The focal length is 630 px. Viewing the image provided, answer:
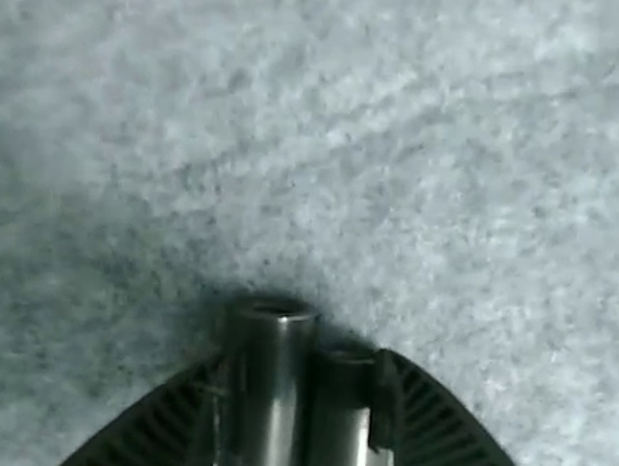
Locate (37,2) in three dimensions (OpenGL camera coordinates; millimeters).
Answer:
(-41, 35, -96)

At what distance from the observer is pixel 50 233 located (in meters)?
0.104

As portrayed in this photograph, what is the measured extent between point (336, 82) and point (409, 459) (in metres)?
0.058

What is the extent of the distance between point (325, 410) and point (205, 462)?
0.022m

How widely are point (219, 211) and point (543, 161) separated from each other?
0.178ft

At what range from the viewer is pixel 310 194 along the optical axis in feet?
0.343

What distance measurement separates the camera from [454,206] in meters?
0.108

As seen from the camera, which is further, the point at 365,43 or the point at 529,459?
the point at 529,459

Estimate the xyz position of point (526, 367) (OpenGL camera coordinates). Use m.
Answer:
(0.039, -0.024, -0.116)

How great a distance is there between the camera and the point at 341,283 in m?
0.109

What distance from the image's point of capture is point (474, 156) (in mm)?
106

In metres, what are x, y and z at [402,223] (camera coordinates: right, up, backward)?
(0.016, 0.002, -0.108)

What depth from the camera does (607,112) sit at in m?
0.106

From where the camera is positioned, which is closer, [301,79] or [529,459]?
[301,79]

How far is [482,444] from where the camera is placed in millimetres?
94

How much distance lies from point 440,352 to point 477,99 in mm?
44

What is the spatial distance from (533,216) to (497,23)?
32mm

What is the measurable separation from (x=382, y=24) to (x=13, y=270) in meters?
0.072

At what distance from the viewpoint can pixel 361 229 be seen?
0.107 meters

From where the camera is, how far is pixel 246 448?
10.7 centimetres
